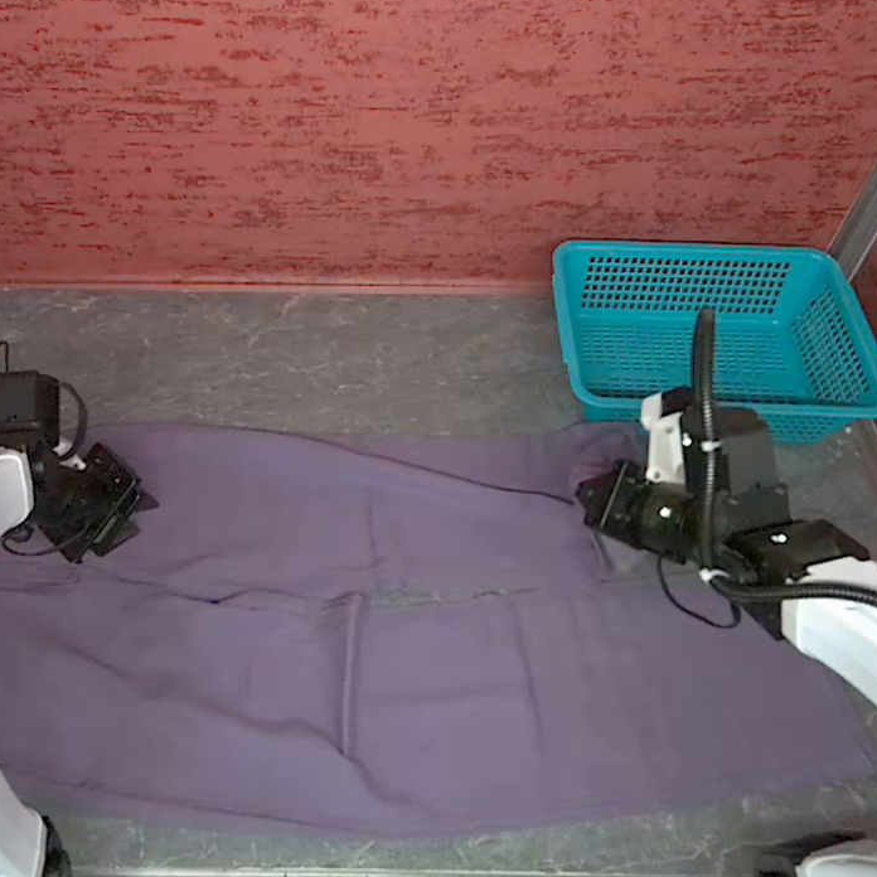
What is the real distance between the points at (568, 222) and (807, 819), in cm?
71.1
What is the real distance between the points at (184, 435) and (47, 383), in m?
0.282
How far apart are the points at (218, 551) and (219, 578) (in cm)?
3.1
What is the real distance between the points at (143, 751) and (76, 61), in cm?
72.3
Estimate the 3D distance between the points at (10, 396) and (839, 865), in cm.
72.0
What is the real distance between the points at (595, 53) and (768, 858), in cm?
77.7
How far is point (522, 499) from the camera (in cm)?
103.9
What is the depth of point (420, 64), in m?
1.002
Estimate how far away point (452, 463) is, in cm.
106.7
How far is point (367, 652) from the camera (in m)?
0.913
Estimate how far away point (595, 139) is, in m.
1.079
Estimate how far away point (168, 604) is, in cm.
92.7
